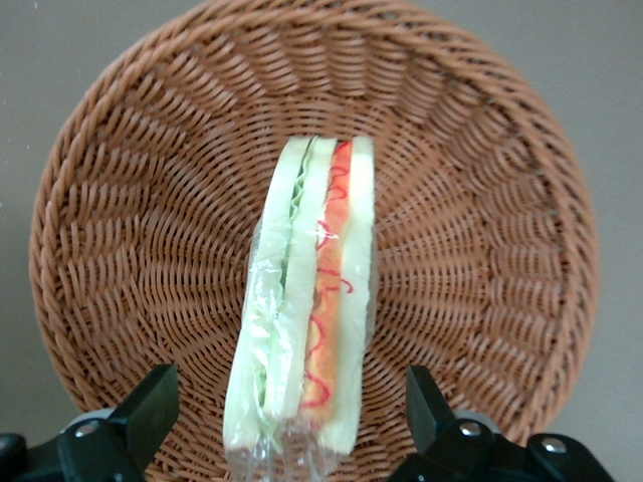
How far off is the round reddish-brown wicker basket at (482, 191) from the triangular white-bread sandwich at (306, 311)? Answer: approximately 0.133 metres
I'm trying to figure out if the round reddish-brown wicker basket at (482, 191) or the triangular white-bread sandwich at (306, 311) is closer to the camera. Which? Answer: the triangular white-bread sandwich
The point at (263, 230) nearer to the lens than the point at (369, 467)? Yes or no? Answer: yes
The point at (243, 105) nearer to the lens than the point at (286, 38)? Yes or no? Answer: no
Along the viewing direction, how far away is the point at (238, 197)? Answer: approximately 0.239 metres
Next: the point at (582, 107) or the point at (162, 395), which is closer to the camera? Answer: the point at (162, 395)
